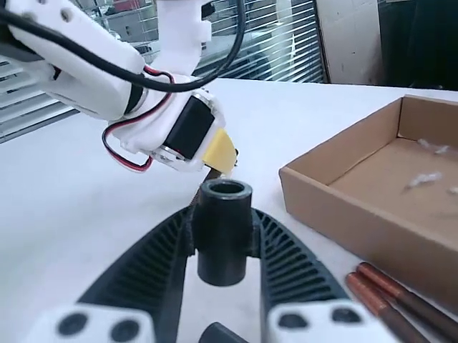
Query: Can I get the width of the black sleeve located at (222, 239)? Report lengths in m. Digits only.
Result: 0.022
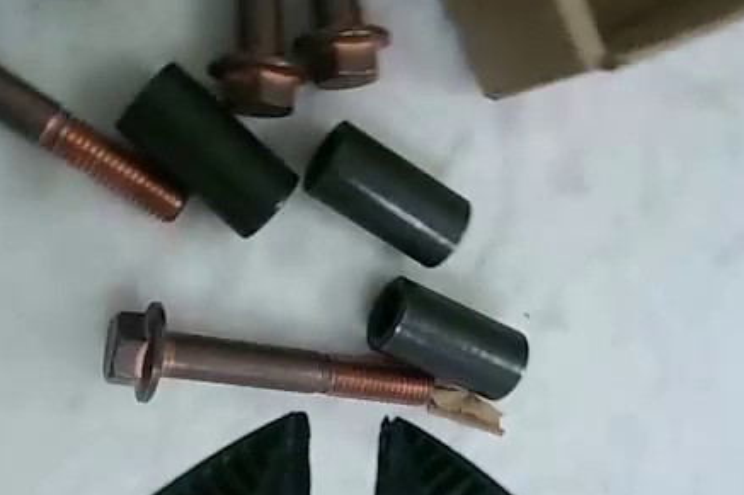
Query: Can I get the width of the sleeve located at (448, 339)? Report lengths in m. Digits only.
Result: 0.018
